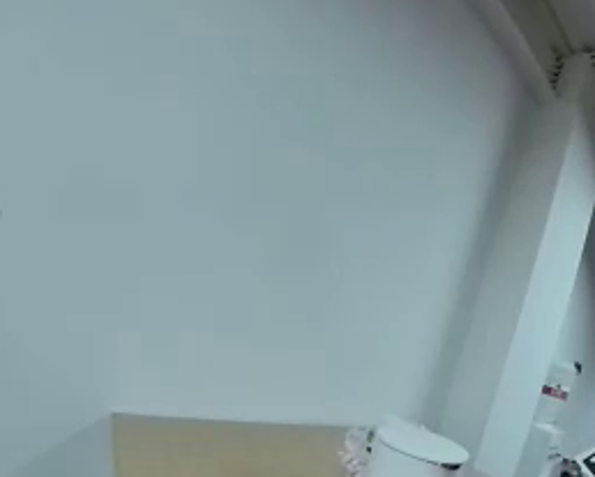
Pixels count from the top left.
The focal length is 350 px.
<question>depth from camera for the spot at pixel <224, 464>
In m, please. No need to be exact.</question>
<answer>0.64 meters from the camera.</answer>
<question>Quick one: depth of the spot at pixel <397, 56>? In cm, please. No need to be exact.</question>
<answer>Roughly 116 centimeters from the viewpoint.</answer>
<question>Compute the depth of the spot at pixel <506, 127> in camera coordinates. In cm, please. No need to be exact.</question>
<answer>140 centimeters, roughly.</answer>
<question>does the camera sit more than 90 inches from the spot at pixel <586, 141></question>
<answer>No.</answer>
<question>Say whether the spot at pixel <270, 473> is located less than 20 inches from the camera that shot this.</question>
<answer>No.</answer>
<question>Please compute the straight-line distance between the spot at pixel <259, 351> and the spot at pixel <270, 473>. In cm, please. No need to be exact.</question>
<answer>I'd say 35 centimeters.</answer>
